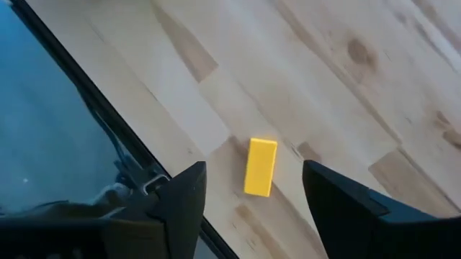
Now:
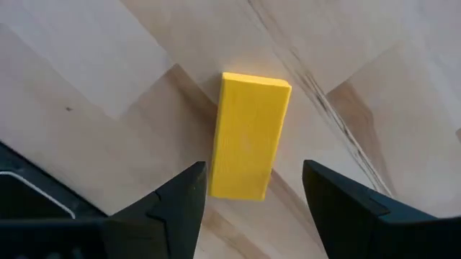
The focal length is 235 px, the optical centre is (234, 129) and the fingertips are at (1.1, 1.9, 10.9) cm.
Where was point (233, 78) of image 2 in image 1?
[254, 140]
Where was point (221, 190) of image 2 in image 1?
[248, 188]
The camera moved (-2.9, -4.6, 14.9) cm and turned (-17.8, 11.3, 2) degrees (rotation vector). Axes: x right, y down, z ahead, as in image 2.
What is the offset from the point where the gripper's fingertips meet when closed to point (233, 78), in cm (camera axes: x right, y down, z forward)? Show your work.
Same point in image 1: (254, 140)
Lens distortion: small
With the camera's turn undone = (254, 140) rotated by (17.8, -11.3, -2) degrees = (206, 65)
Shift in x = 206 - 233 = -27 px
Pixels from centre = 206 - 234 = -28 px
Depth = (focal length * move right - pixels from centre * move ahead) / shift = (235 * (-2.9) - (-28) * 14.9) / (-27) = (-681.5 - (-417.2)) / (-27) = -264.3 / (-27) = 9.8 cm
Right of the camera = (x - centre x) * depth / focal length = (233 - 234) * 9.8 / 235 = 0.0 cm
Down from the camera = (y - centre y) * depth / focal length = (78 - 129) * 9.8 / 235 = -2.1 cm
From the fingertips = (right, down, depth) - fingertips = (0.0, -2.1, 9.8) - (1.1, 1.9, 10.9) = (-1.1, -4.0, -1.1) cm
Would the fingertips close on that exact spot? no
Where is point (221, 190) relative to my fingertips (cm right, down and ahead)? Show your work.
Same point in image 1: (248, 188)
Lens distortion: small
With the camera's turn undone = (248, 188) rotated by (17.8, -11.3, -2) degrees = (202, 114)
Shift in y = 114 - 190 = -76 px
Pixels from centre = 114 - 129 = -15 px
Depth = (focal length * move down - pixels from centre * move ahead) / shift = (235 * (-4.6) - (-15) * 14.9) / (-76) = (-1081 - (-223.5)) / (-76) = -857.5 / (-76) = 11.3 cm
Right of the camera = (x - centre x) * depth / focal length = (221 - 234) * 11.3 / 235 = -0.6 cm
Down from the camera = (y - centre y) * depth / focal length = (190 - 129) * 11.3 / 235 = 2.9 cm
From the fingertips = (right, down, depth) - fingertips = (-0.6, 2.9, 11.3) - (1.1, 1.9, 10.9) = (-1.7, 1.0, 0.4) cm
Would the fingertips close on that exact spot? maybe
